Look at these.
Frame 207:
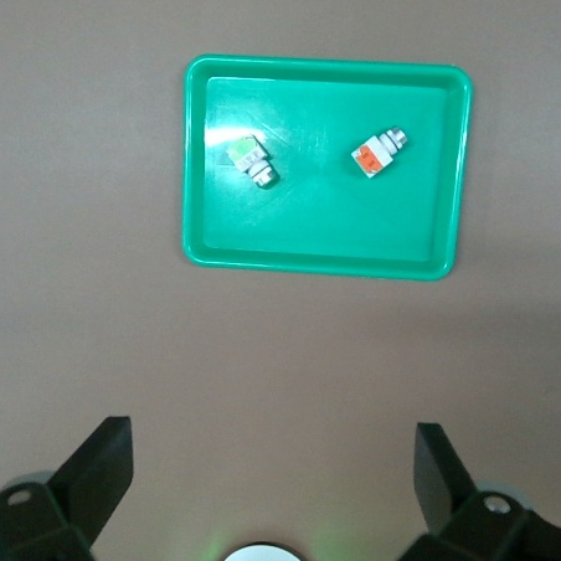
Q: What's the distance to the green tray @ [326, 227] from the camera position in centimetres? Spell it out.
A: Sixty-one centimetres
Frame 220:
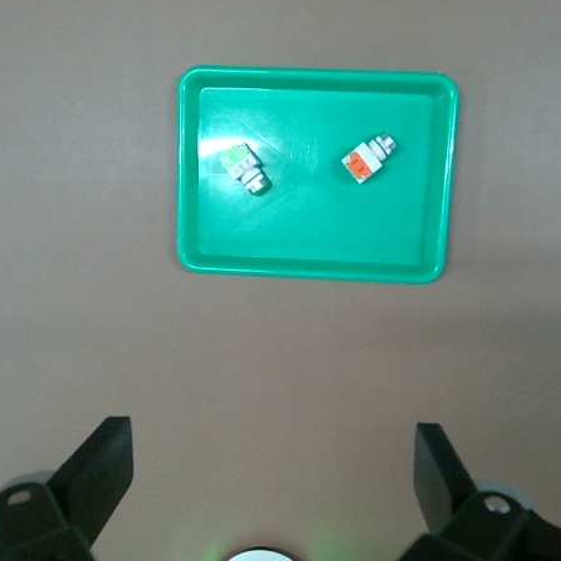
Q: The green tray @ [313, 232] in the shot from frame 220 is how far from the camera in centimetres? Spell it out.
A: Sixty-two centimetres
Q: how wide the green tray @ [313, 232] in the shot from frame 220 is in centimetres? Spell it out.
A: Thirty-four centimetres
